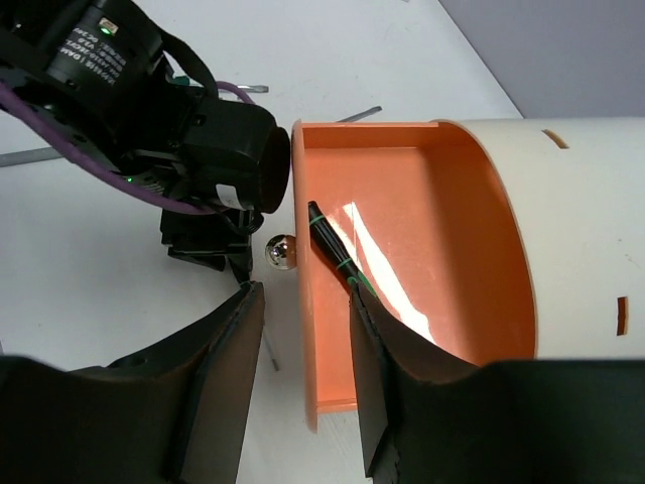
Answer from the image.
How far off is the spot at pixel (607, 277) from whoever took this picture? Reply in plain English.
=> The range from the camera to the spot at pixel (607, 277) is 21.6 cm.
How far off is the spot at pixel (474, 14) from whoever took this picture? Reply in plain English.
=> The range from the camera to the spot at pixel (474, 14) is 58.5 cm.
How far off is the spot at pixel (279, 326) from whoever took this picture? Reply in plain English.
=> The range from the camera to the spot at pixel (279, 326) is 42.6 cm.
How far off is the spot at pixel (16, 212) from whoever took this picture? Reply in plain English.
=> The range from the camera to the spot at pixel (16, 212) is 43.0 cm.
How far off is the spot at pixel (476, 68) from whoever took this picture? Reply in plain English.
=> The range from the camera to the spot at pixel (476, 68) is 59.0 cm.
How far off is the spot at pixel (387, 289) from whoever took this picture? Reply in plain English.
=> The range from the camera to the spot at pixel (387, 289) is 26.9 cm.
